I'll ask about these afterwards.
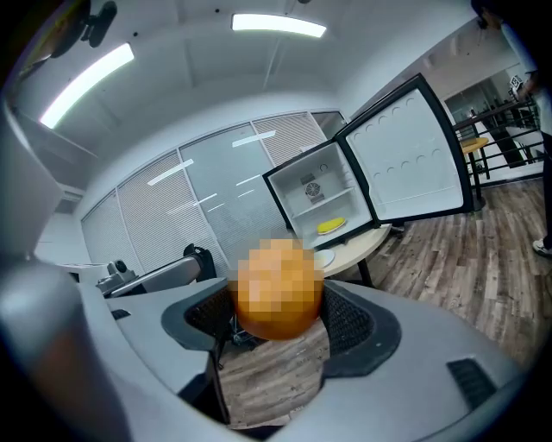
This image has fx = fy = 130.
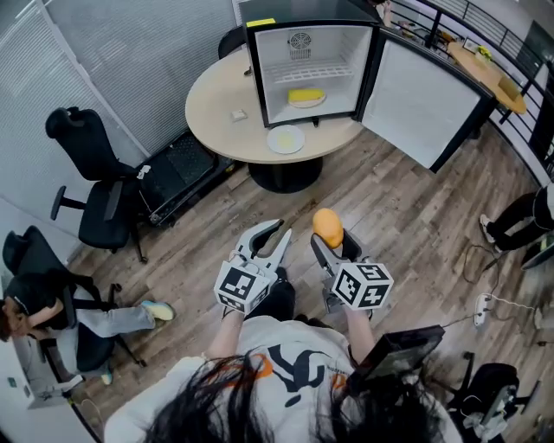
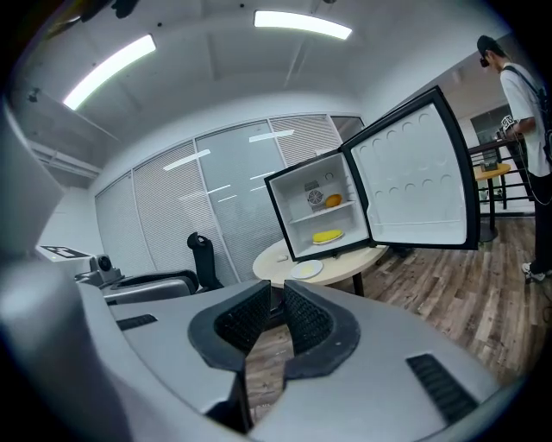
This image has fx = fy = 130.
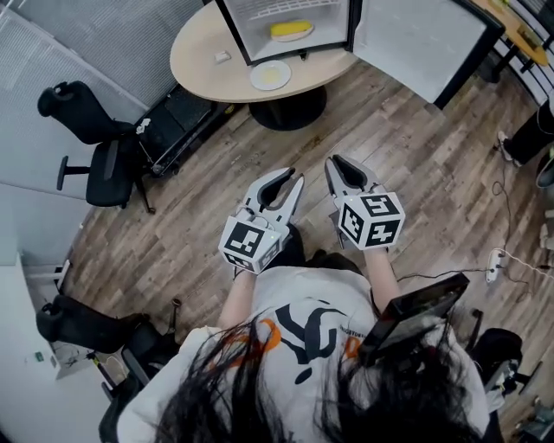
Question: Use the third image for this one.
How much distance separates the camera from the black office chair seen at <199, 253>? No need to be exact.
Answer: 49 in.

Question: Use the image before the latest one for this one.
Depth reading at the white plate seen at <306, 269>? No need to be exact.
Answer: 22 in.

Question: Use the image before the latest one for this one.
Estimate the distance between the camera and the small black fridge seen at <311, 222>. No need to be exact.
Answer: 31 in.

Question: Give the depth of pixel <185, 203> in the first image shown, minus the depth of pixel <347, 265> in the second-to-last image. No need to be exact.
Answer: 36 in.

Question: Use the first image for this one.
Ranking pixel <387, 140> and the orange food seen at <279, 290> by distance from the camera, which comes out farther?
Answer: Pixel <387, 140>.

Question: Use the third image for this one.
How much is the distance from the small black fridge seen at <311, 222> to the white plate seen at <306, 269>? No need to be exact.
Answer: 13 in.

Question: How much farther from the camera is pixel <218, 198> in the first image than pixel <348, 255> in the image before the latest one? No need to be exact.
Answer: 37 in.

